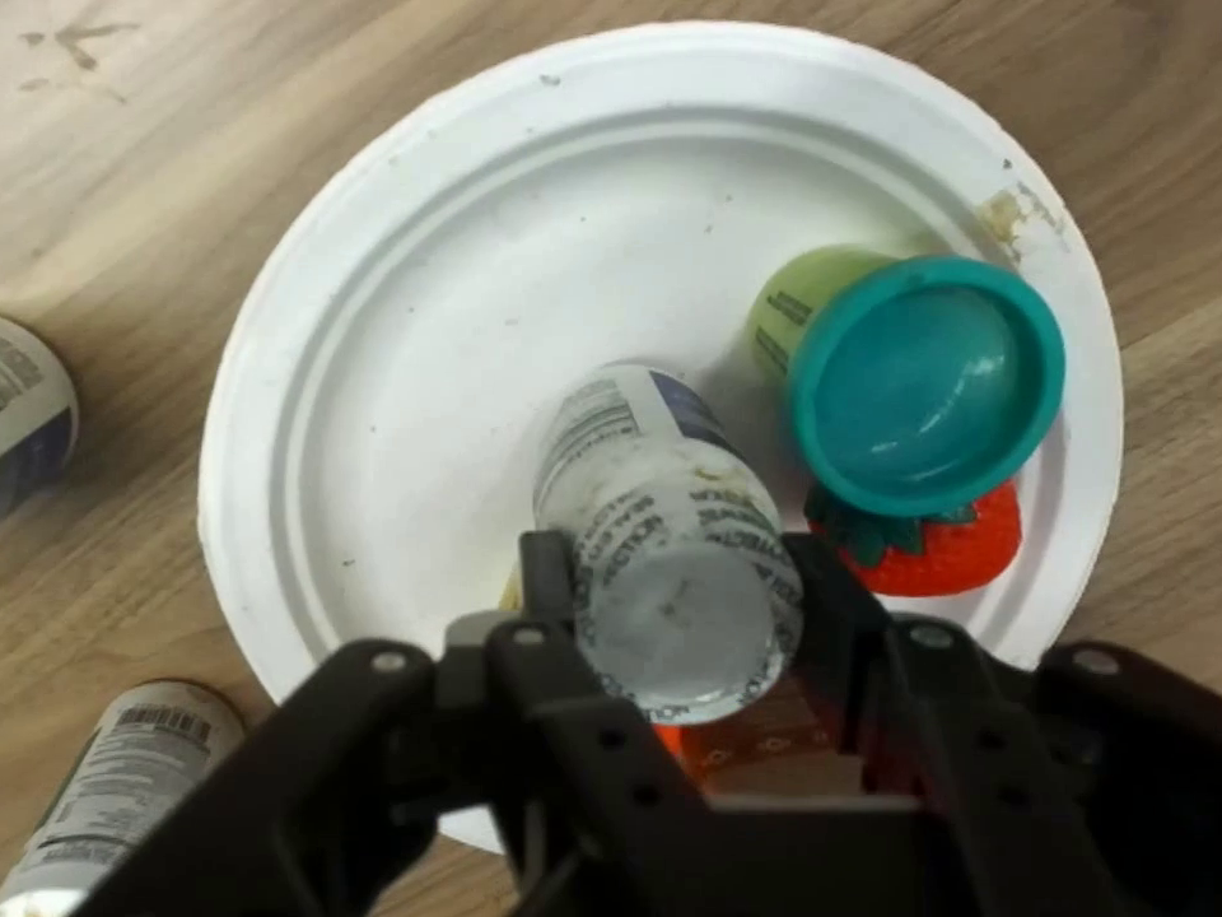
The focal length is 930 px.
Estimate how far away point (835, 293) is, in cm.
18.6
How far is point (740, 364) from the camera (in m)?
0.228
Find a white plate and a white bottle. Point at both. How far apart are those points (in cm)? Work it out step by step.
White plate: pixel (549, 233), depth ~ 21.5 cm
White bottle: pixel (651, 492), depth ~ 15.6 cm
Offset in the image plane ~ 5.9 cm
Depth offset = 21.5 - 15.6 = 5.9 cm
Total distance = sqrt(offset in the image plane**2 + depth offset**2) = sqrt(5.9**2 + 5.9**2) = 8.3 cm
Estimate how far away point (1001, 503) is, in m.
0.202
